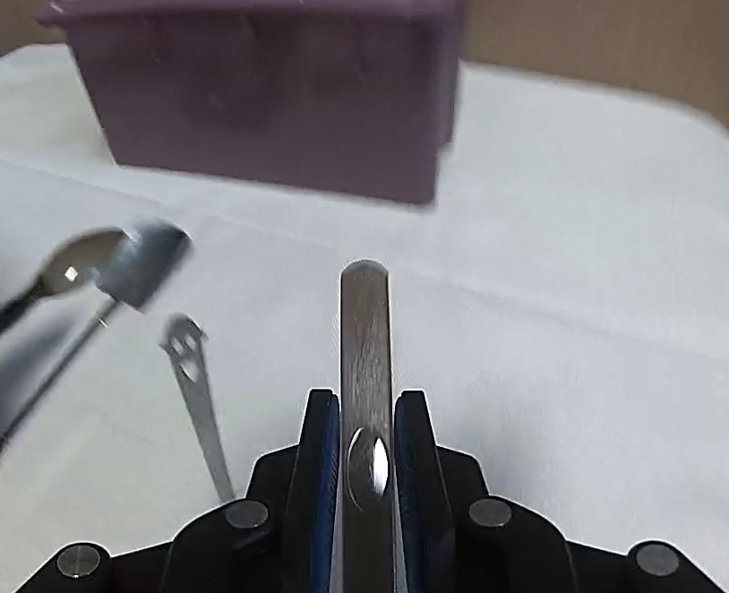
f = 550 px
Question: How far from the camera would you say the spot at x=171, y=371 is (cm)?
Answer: The camera is 19.6cm from the spot at x=171, y=371.

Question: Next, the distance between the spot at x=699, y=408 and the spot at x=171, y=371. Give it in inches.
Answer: About 7.7in, straight-line.

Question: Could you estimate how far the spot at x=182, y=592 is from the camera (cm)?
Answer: 6.1cm.

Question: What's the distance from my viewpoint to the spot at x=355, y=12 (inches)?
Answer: I'd estimate 6.5in.

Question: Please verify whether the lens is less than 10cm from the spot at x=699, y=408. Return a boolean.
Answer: false

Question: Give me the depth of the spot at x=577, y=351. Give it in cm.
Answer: Estimated at 19.3cm.

